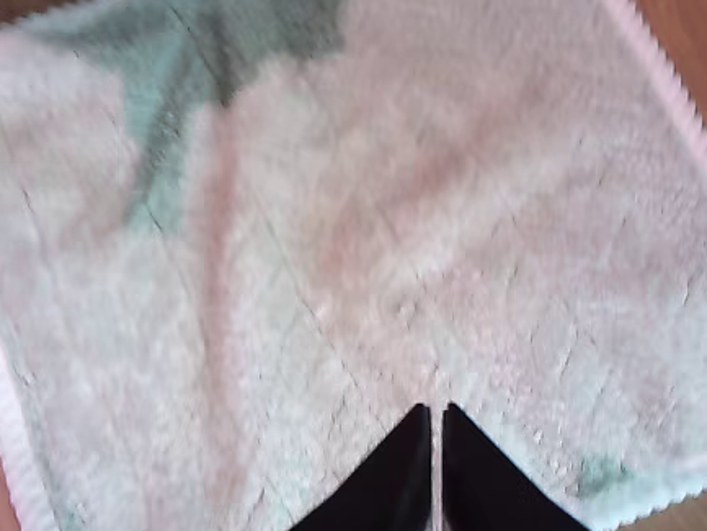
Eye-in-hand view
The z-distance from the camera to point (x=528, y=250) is 27 centimetres.
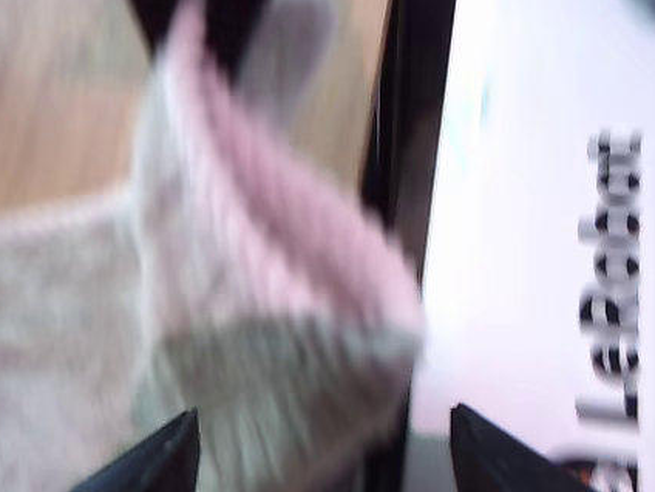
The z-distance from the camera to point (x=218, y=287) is 13 centimetres.
